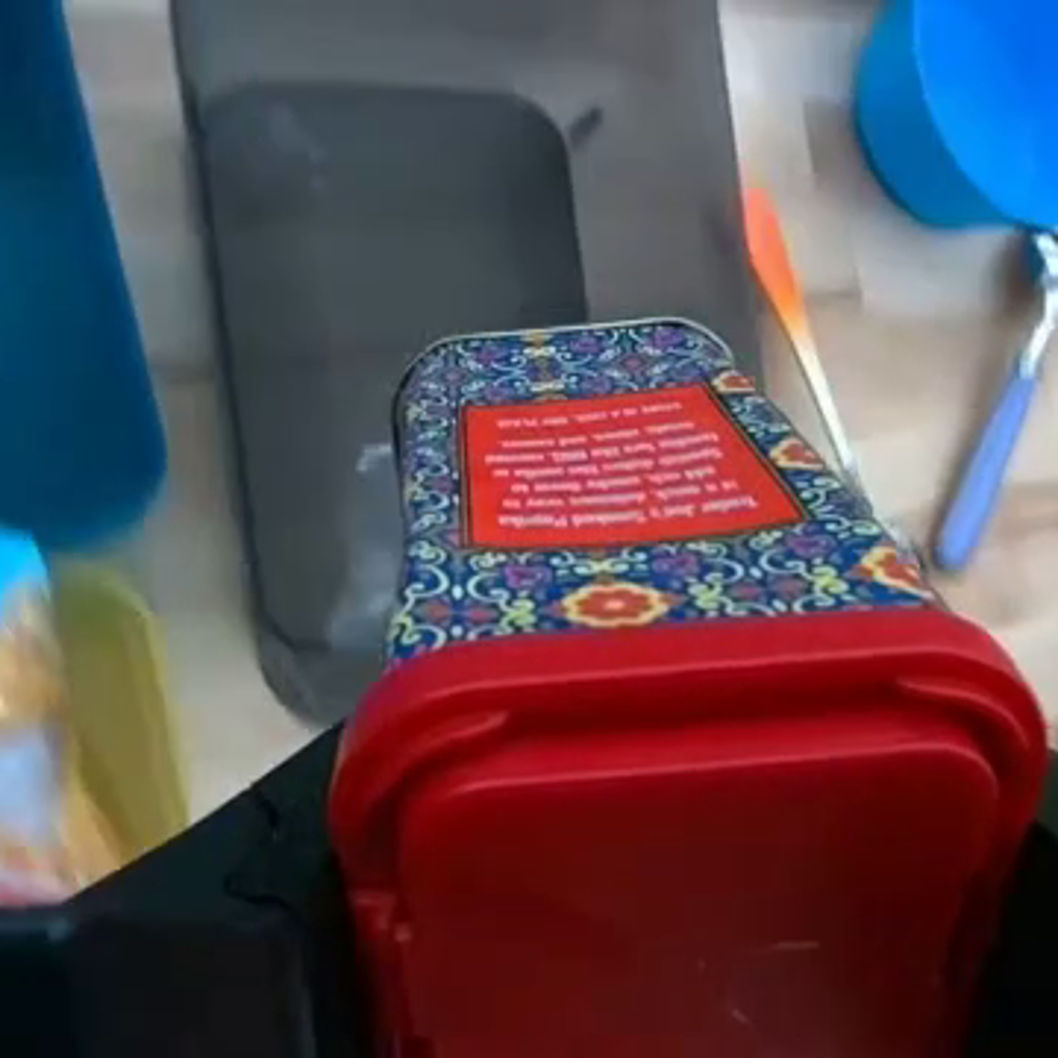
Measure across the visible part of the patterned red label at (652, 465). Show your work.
True size ≈ 2.6 cm
Opposite edges: (466, 485), (755, 454)
Size in pixels = sqrt((755 - 466)^2 + (485 - 454)^2) = 291 px
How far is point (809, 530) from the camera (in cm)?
7.2
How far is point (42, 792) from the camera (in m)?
0.172
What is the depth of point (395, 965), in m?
0.064
